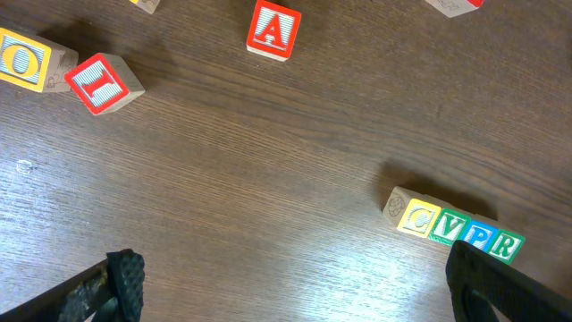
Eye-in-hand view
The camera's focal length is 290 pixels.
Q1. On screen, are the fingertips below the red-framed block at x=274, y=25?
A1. Yes.

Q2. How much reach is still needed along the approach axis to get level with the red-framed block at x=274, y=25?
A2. 138 millimetres.

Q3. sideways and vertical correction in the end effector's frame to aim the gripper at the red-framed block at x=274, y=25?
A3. Left: 7 millimetres, up: 69 millimetres.

